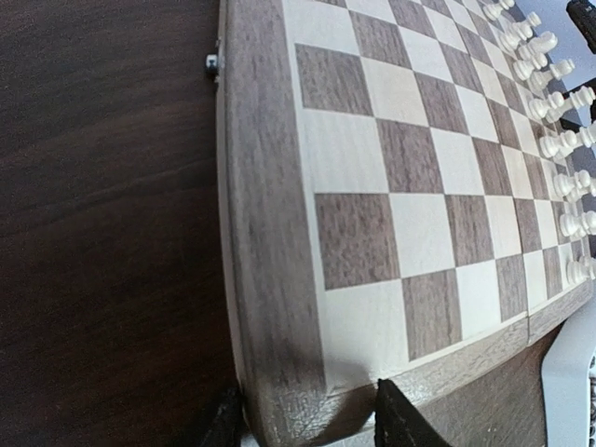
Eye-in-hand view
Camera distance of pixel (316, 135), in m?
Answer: 0.103
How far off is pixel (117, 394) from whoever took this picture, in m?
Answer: 0.086
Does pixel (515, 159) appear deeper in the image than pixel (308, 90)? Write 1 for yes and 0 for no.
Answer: 1
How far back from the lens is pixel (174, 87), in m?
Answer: 0.112
